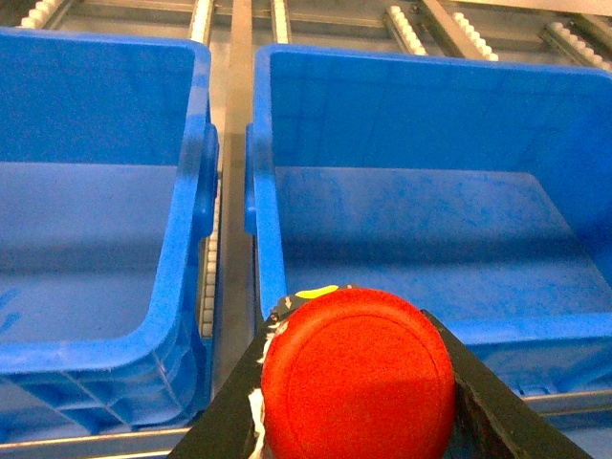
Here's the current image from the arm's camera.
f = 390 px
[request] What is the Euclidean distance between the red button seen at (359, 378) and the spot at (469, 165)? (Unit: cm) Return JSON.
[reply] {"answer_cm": 53.3}
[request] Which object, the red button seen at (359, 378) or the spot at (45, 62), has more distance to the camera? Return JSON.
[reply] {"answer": "spot at (45, 62)"}
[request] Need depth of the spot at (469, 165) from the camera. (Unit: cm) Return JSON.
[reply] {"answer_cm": 54.3}
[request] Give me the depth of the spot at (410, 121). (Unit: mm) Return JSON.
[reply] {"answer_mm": 466}
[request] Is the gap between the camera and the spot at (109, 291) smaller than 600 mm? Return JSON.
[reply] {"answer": true}
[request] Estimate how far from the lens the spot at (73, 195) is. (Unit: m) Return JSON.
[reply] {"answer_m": 0.434}
